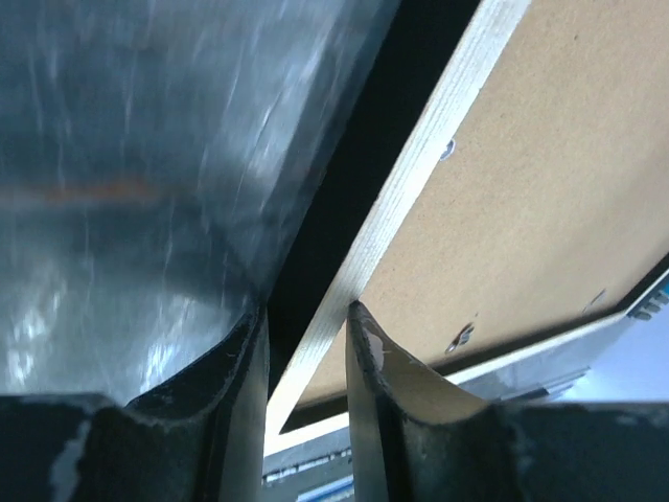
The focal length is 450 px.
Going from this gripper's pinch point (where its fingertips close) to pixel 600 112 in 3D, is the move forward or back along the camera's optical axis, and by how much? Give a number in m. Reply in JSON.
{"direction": "forward", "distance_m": 0.032}

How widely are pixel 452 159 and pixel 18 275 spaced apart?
0.119 metres

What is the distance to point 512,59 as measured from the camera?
0.126m

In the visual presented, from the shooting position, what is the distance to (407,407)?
0.067 meters

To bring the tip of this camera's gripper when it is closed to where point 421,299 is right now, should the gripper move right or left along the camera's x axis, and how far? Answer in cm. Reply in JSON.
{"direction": "right", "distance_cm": 4.7}

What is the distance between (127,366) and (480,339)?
0.742ft

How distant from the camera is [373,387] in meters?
0.079

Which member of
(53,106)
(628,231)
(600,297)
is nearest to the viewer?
(53,106)

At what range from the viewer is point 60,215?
0.296 feet

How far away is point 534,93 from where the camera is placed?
145 millimetres

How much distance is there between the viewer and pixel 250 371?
8.9 cm

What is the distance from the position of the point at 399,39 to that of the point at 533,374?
1.629 ft

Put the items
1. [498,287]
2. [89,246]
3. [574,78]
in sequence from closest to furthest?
1. [89,246]
2. [574,78]
3. [498,287]

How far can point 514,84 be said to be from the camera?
0.443ft

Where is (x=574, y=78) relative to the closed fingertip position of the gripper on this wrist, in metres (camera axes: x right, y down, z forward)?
(0.089, -0.076, 0.004)

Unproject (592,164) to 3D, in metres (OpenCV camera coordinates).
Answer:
(0.119, -0.040, 0.213)

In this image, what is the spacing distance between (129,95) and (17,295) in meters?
0.052

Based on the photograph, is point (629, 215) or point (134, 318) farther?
point (629, 215)

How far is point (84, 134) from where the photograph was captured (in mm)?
83

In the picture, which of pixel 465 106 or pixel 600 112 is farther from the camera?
pixel 600 112

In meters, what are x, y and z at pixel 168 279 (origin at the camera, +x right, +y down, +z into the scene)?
(-0.044, 0.008, 0.118)

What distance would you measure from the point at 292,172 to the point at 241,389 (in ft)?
0.197

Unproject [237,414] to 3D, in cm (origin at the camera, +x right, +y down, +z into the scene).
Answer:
(-1.6, 2.7, 7.4)

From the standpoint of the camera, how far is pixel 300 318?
0.451 feet

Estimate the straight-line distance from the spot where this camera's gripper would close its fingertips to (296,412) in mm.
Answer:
79

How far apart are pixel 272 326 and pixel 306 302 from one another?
1.9 centimetres

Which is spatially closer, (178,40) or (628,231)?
(178,40)
